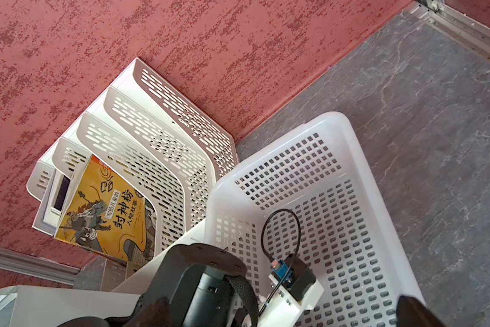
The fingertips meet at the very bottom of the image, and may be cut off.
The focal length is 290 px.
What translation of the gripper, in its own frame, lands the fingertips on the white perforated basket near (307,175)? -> 0.046 meters to the right, then 0.160 meters down, then 0.352 meters forward
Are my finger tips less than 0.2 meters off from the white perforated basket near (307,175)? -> Nope
